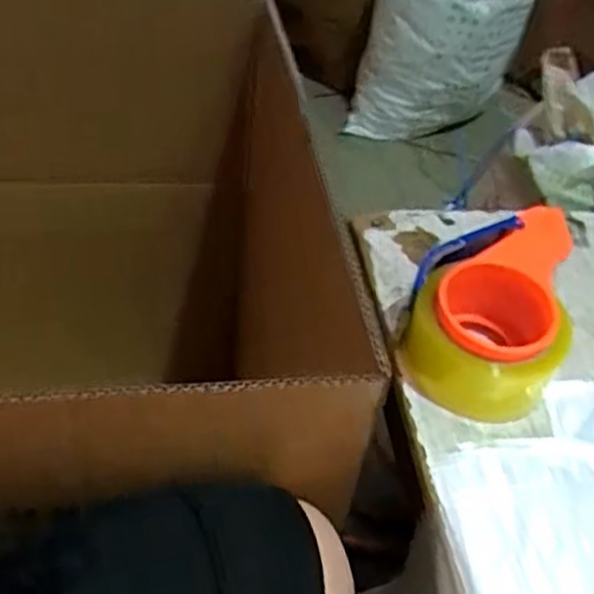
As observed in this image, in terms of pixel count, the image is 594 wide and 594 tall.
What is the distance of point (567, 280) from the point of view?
23.89 inches

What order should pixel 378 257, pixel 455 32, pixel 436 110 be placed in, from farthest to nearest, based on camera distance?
pixel 436 110
pixel 455 32
pixel 378 257

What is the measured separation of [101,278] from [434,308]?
0.77 m

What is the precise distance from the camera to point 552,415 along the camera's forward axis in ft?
1.68

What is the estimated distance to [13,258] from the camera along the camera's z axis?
1106mm

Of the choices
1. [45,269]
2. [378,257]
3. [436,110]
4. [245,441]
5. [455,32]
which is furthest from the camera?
[436,110]

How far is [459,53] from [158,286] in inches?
36.83

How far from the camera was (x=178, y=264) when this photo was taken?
114.5cm

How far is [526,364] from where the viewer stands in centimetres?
48.7

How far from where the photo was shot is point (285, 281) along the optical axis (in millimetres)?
1113

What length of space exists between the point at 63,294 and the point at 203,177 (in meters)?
0.35

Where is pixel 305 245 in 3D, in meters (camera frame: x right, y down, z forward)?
(0.012, -0.076, 1.068)

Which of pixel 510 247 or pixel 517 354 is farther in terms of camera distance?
pixel 510 247

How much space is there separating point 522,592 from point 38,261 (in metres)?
0.89

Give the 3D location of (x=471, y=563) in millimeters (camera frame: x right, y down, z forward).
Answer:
(100, 153, 436)

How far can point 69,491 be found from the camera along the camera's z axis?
1.525 ft

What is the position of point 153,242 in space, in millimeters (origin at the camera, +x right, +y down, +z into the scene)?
(-218, -83, 1096)

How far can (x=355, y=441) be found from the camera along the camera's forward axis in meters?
0.45

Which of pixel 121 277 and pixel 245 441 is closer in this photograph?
pixel 245 441

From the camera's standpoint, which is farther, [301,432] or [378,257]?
[378,257]

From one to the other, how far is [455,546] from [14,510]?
10.87 inches

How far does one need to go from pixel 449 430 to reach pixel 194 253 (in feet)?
2.30

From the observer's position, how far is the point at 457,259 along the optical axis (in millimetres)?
521
